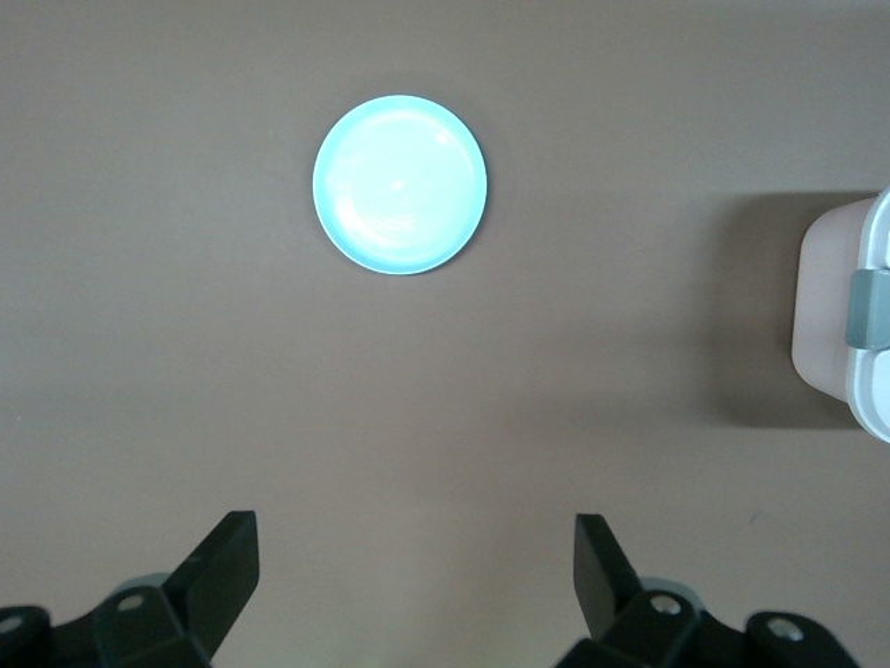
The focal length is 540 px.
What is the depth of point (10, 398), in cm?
64.5
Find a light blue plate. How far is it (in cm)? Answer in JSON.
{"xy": [399, 181], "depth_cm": 58.0}
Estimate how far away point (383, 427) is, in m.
0.626
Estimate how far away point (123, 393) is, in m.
0.637
